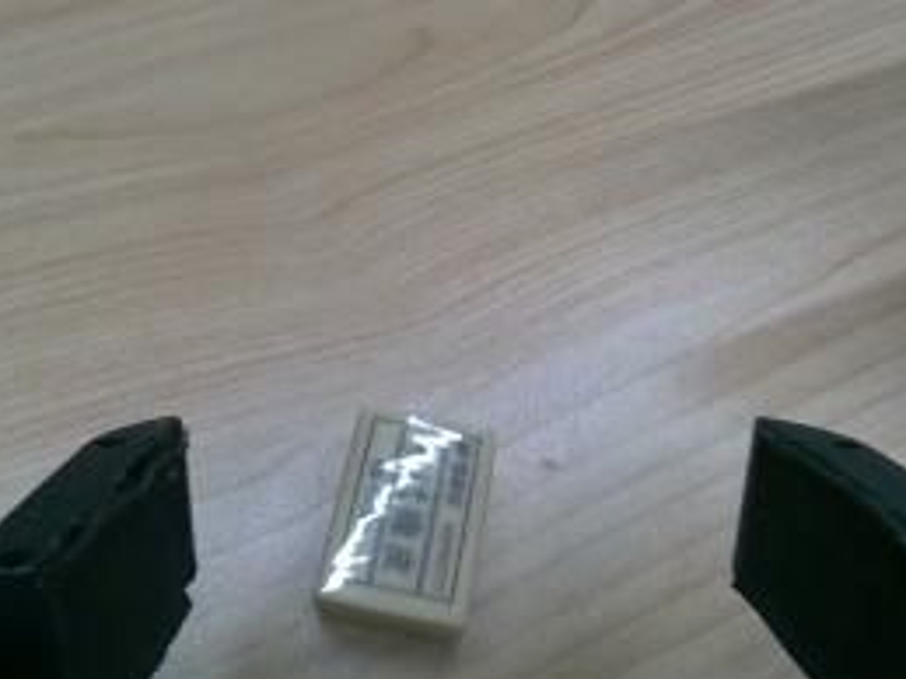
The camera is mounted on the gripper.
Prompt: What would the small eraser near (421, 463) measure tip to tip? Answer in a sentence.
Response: Tip to tip, the small eraser near (421, 463) measures about 33 millimetres.

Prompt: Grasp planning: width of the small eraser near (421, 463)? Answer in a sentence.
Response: To fit around the small eraser near (421, 463), the fingers should spread 21 millimetres.

